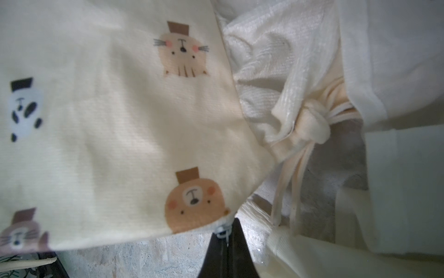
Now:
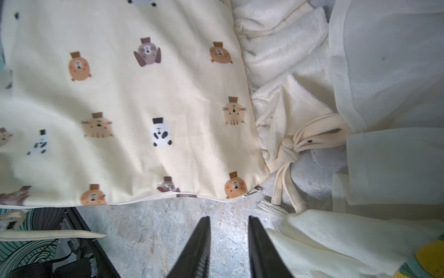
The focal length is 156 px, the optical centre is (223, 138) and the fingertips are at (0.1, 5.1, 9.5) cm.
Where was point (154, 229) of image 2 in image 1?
[115, 250]
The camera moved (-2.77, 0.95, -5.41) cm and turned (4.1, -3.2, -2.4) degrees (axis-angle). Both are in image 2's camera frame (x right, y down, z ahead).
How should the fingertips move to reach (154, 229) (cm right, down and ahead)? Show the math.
Match in image 1: (115, 250)
Lens distortion: small
Corrected for the turn = (115, 250) rotated by (-4.1, 3.2, 2.4) degrees = (117, 258)
Shift in x = 117 - 154 = -37 px
Pixels from centre = 117 - 223 = -106 px
Depth = (focal length * move right - pixels from centre * move ahead) / shift = (156 * (-2.77) - (-106) * (-5.41)) / (-37) = (-432.12 - 573.46) / (-37) = -1005.58 / (-37) = 27.2 cm
Right of the camera ≈ -12.0 cm
Down from the camera ≈ 14.9 cm
From the fingertips = (right, down, depth) - fingertips = (-12.0, 14.9, 27.2) - (0.1, 5.1, 9.5) = (-12.1, 9.8, 17.7) cm
Between the fingers? no
